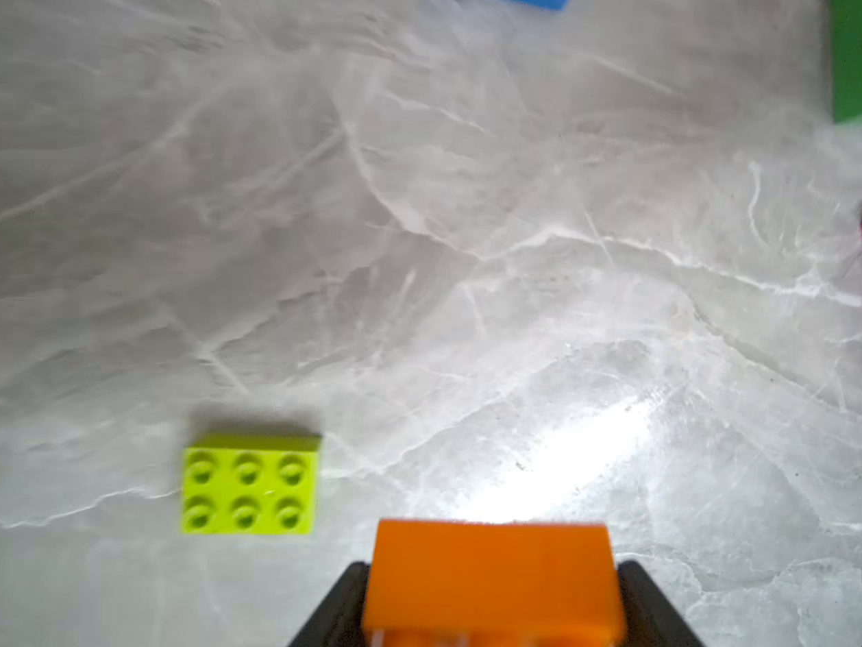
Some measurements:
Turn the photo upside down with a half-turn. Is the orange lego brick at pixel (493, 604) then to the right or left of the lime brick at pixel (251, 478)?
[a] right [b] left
[b] left
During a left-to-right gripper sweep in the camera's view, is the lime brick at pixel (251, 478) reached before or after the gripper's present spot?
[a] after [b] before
[b] before
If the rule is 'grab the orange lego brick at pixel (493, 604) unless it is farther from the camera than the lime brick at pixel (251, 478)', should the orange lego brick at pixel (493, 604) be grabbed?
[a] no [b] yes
[b] yes
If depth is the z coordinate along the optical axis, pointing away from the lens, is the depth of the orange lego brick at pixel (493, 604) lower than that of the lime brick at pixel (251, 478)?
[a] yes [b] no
[a] yes
